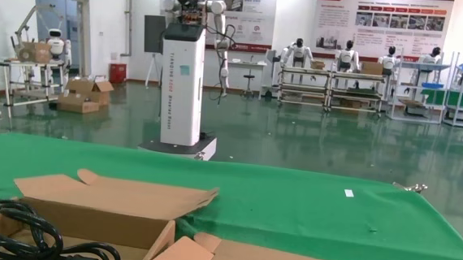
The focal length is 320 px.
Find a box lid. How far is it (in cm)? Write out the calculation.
Position in the image: (145, 199)
Opposite edges: (17, 179), (203, 206)
Apparent size = √((203 - 17)² + (206 - 179)²) = 188 px
Physical size ≈ 33.0 cm
Distance from the camera = focal length · physical size / apparent size = 320 · 33.0 / 188 = 56.2 cm
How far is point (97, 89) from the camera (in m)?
5.010
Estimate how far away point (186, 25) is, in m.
2.538
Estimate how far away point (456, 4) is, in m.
5.718
